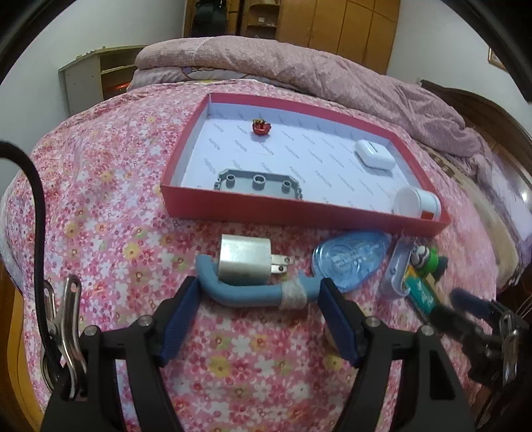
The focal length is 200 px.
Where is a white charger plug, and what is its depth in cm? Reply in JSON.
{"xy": [244, 262], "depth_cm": 10.7}
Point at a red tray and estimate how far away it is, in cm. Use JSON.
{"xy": [299, 212], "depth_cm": 13.5}
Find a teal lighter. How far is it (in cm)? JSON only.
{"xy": [420, 292], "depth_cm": 12.3}
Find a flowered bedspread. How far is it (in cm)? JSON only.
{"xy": [99, 206], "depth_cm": 13.6}
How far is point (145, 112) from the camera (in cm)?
22.1
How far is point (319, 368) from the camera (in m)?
0.097
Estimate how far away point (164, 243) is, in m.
0.129
